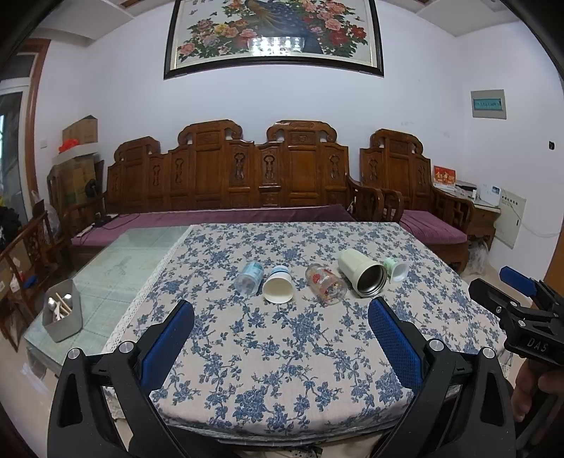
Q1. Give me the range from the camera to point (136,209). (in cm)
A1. roughly 155.3 cm

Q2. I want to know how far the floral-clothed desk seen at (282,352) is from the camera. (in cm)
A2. roughly 36.1 cm

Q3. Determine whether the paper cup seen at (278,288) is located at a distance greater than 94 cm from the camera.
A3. no

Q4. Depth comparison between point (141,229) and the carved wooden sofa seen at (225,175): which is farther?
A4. the carved wooden sofa seen at (225,175)

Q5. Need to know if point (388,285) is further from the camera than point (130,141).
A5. no

